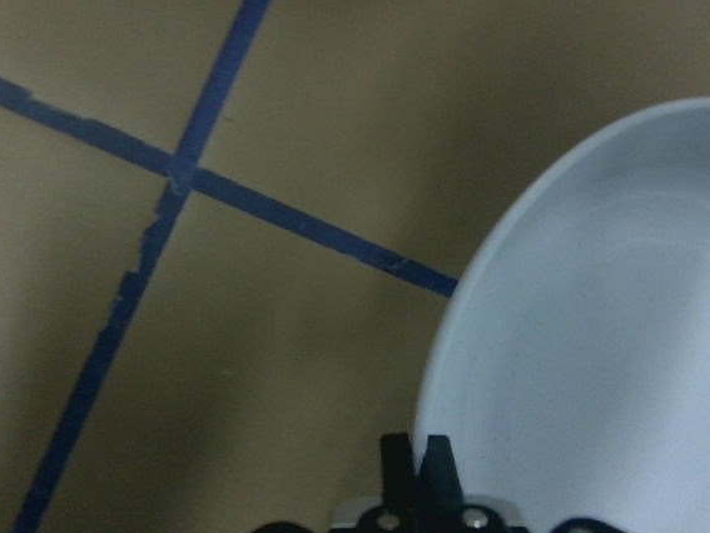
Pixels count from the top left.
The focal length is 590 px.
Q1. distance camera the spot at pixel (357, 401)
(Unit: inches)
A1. 11.4 in

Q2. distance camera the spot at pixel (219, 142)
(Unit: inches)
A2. 10.2 in

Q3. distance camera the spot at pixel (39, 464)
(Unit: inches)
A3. 10.6 in

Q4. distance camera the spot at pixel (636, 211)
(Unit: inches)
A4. 7.5 in

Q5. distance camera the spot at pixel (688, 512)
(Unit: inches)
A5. 7.8 in

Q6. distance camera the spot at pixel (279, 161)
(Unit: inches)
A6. 10.5 in

